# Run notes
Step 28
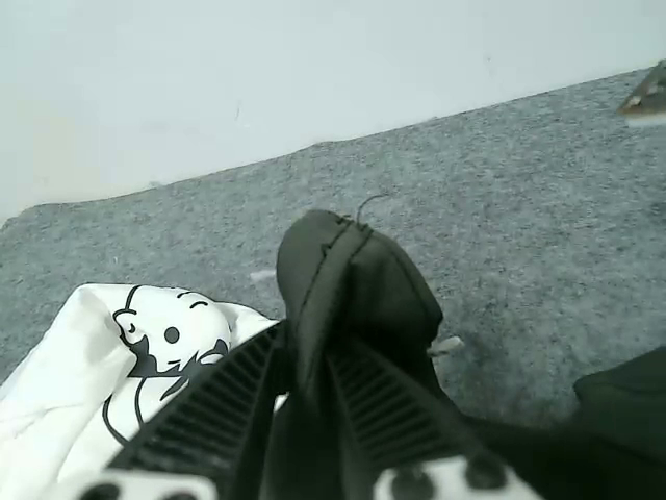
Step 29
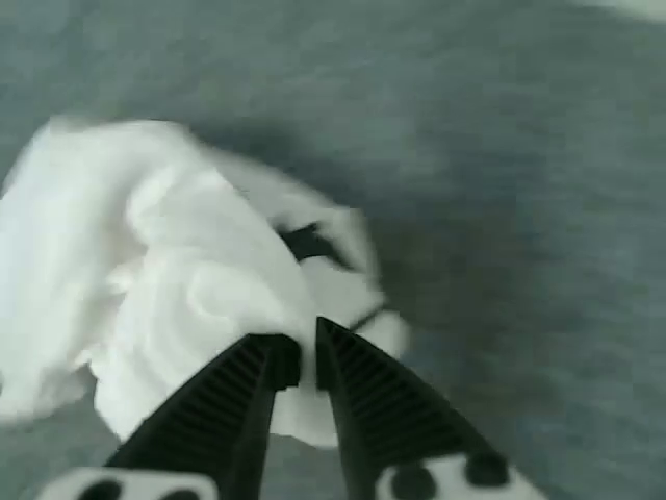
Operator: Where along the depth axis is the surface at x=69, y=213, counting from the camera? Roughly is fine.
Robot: 6 inches
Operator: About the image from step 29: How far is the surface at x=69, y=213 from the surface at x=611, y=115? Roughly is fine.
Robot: 10 inches
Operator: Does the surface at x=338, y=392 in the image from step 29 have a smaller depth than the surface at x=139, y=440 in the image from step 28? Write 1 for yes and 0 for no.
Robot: 0
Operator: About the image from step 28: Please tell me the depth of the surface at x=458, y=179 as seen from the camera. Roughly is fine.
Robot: 14 inches
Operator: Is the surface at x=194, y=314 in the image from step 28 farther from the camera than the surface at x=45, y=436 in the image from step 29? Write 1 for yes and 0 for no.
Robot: 1
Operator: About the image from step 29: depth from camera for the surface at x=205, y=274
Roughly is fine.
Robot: 5 inches
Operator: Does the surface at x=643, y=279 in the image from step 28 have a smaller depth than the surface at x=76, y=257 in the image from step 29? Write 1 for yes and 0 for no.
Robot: 0
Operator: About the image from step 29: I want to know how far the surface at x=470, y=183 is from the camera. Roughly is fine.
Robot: 10 inches
